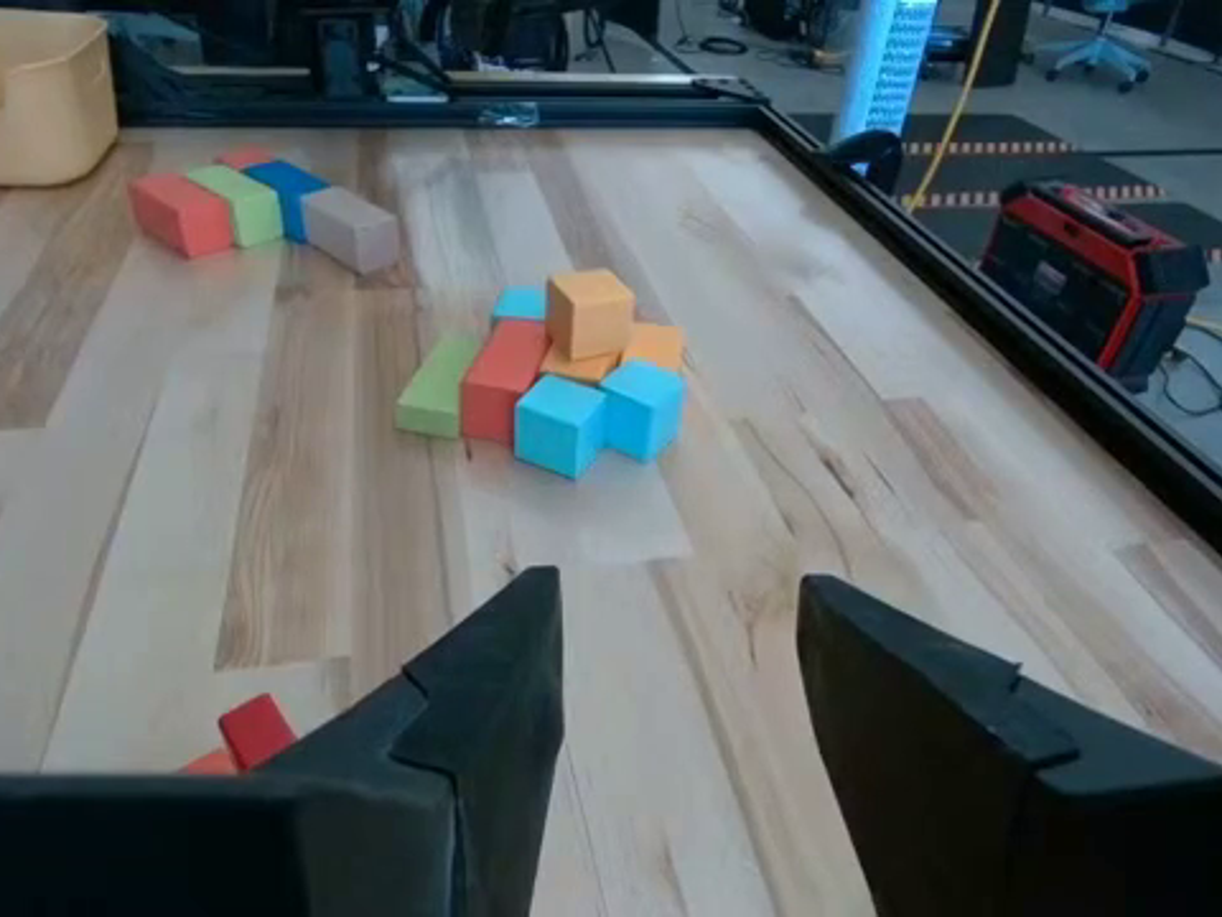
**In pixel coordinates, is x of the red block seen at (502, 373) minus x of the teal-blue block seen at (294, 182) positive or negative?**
positive

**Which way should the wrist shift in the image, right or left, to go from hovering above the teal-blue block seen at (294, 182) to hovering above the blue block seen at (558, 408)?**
right

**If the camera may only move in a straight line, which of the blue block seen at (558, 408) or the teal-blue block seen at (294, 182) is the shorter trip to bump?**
the blue block

